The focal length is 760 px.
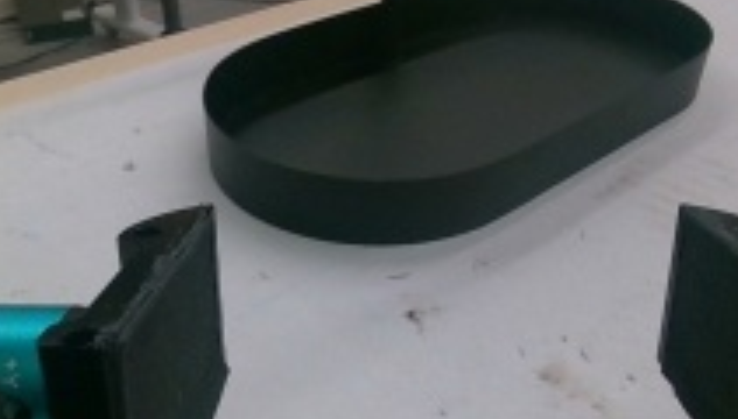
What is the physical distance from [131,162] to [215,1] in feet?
6.868

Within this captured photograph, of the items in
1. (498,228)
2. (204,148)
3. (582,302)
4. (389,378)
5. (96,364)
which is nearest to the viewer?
(96,364)

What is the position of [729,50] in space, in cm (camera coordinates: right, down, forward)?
(22.0, -9.7, 46.6)

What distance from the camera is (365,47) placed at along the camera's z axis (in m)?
0.421

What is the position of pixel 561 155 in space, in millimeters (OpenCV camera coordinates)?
(81, -23, 322)

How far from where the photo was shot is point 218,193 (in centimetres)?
32.3

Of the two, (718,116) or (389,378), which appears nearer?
(389,378)

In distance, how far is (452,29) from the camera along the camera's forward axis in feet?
1.538

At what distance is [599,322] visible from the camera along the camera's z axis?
0.262 m

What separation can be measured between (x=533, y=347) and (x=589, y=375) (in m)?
0.020

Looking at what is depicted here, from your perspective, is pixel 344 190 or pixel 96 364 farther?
pixel 344 190

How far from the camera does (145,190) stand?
0.327 m

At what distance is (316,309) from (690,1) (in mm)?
408

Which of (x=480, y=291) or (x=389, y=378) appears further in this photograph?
(x=480, y=291)

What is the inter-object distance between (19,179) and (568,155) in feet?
0.781

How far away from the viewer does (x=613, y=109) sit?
33.8cm

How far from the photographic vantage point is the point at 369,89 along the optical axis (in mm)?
407

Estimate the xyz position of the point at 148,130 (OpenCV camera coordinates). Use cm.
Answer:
(-10.6, -3.8, 36.9)

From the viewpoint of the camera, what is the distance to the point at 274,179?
290 mm

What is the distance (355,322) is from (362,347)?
12 mm

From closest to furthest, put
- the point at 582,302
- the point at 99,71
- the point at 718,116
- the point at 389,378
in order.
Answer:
the point at 389,378 < the point at 582,302 < the point at 718,116 < the point at 99,71

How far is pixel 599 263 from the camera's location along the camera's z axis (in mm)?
289

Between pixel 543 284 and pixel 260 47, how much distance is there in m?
0.187
